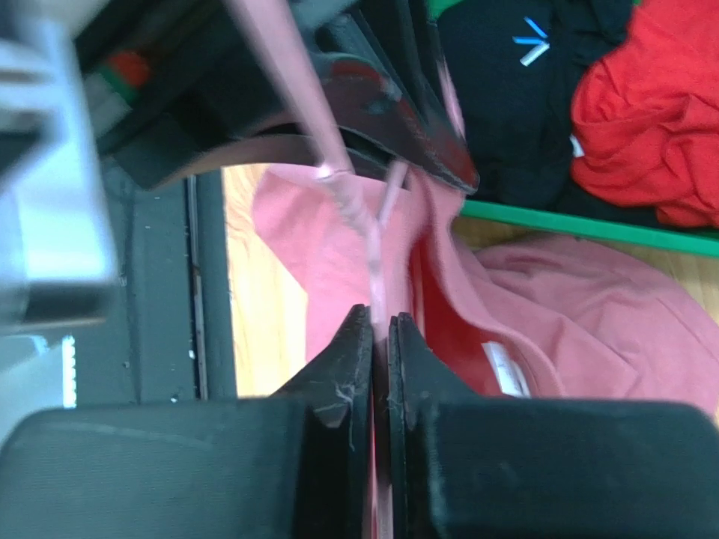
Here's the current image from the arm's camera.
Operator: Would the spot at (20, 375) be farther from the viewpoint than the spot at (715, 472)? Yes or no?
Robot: Yes
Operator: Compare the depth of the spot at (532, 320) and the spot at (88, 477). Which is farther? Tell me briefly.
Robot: the spot at (532, 320)
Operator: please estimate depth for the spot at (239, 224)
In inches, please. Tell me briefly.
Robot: It's about 18.0 inches away.
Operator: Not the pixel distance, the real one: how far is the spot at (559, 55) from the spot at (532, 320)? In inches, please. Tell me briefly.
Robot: roughly 8.3 inches
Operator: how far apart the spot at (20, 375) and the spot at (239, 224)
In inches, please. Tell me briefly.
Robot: Looks like 10.0 inches.
